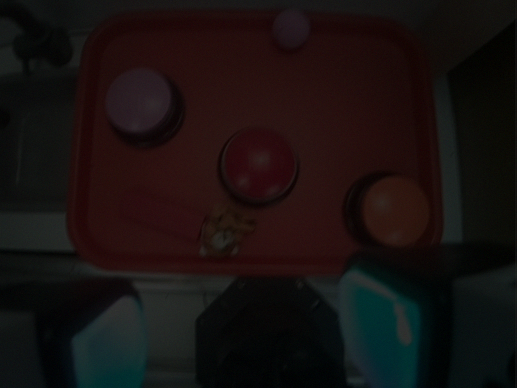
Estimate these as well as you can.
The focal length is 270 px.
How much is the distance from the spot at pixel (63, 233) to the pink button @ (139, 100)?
It's about 0.175 m.

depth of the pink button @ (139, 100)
The depth is 0.267 m.

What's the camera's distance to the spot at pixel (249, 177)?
Around 0.259 m.

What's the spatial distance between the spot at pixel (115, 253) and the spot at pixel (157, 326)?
~0.092 m

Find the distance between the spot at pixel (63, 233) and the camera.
Around 0.295 m.

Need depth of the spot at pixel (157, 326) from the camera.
Its depth is about 0.284 m.

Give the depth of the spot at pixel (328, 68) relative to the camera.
Depth: 0.307 m.

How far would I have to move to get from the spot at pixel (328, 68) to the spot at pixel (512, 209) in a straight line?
Straight line: 0.248 m.

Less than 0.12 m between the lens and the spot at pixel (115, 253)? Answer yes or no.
No

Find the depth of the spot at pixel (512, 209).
The depth is 0.242 m.

